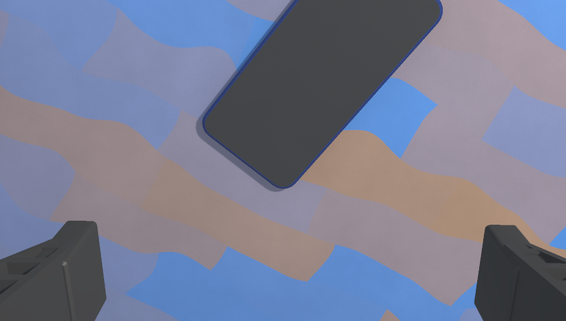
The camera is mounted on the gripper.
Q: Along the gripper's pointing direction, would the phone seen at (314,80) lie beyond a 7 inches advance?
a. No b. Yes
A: b
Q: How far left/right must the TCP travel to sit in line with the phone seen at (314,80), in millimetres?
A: Right by 13 millimetres
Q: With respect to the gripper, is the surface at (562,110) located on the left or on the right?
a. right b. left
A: a
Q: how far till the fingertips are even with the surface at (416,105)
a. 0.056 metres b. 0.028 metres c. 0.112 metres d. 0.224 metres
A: d
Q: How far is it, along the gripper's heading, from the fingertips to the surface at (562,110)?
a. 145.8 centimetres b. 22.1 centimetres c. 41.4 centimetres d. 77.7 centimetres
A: b
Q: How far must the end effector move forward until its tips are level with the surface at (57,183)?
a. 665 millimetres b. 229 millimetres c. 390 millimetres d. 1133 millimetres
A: b
